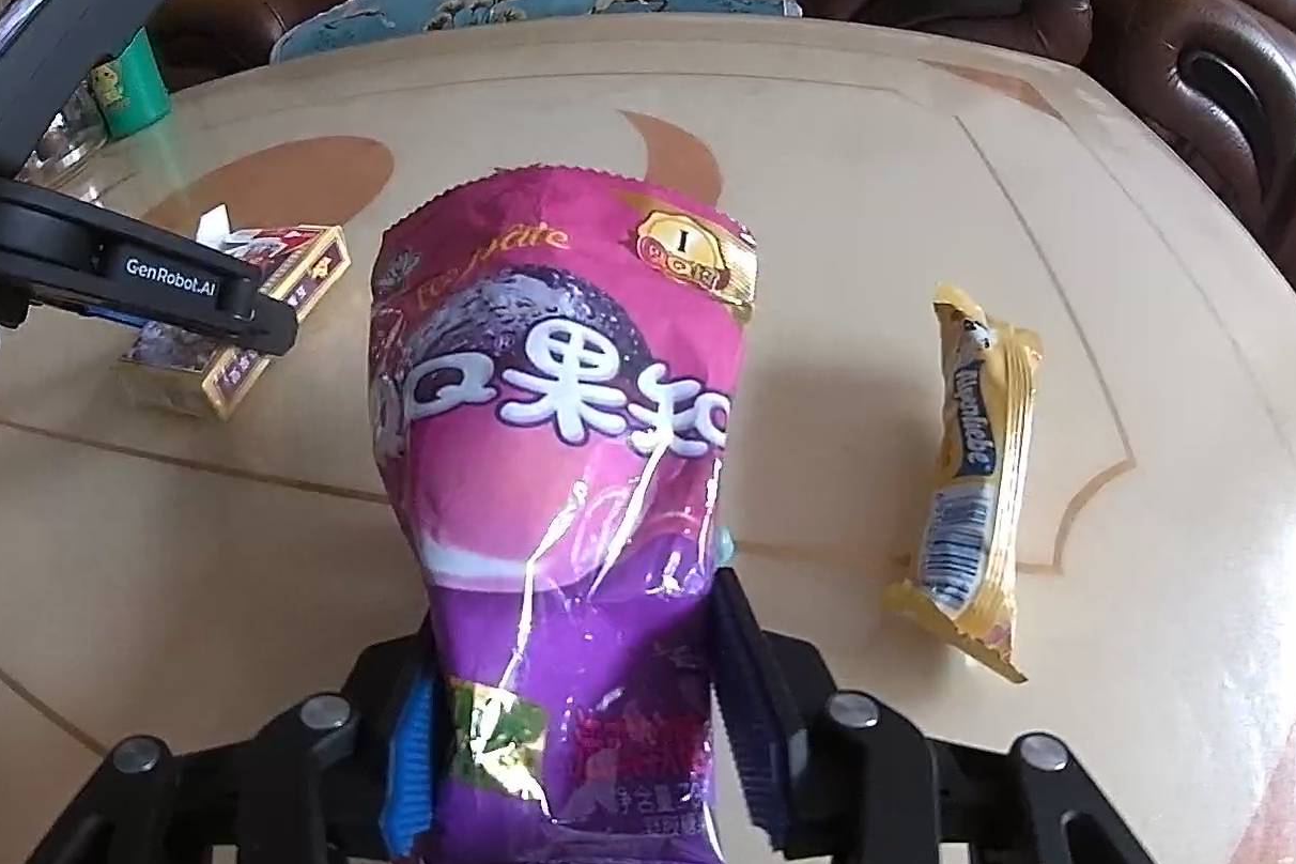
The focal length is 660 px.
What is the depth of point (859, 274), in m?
0.23
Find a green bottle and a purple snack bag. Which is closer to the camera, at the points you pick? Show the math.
Green bottle: at (132, 93), depth ≈ 53.3 cm
Purple snack bag: at (553, 364), depth ≈ 9.7 cm
Comparison: 9.7 < 53.3
Closer: purple snack bag
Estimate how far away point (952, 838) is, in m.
0.06
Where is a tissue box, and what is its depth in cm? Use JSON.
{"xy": [173, 369], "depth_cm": 19.4}
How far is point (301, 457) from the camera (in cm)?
19.5
